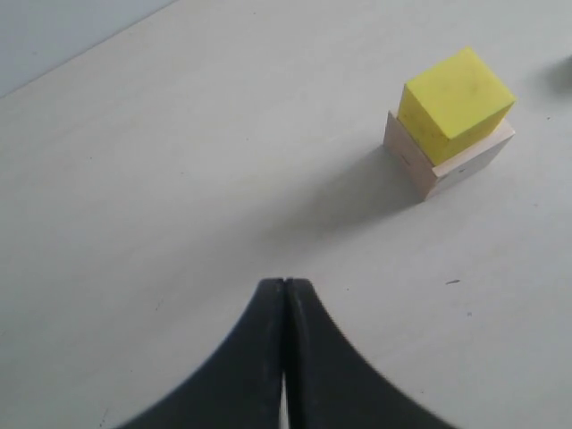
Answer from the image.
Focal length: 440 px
Checking: how far is the spot at pixel (x=63, y=57) from my camera right now? Give it in centimetres.
Roughly 58.4 centimetres
In terms of depth, which comes first from the camera: the spot at pixel (x=498, y=75) or the yellow cube?
The yellow cube
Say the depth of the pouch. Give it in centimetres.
I can't see the pouch here.
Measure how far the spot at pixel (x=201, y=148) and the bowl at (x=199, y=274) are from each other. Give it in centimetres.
I don't see any bowl in this image.
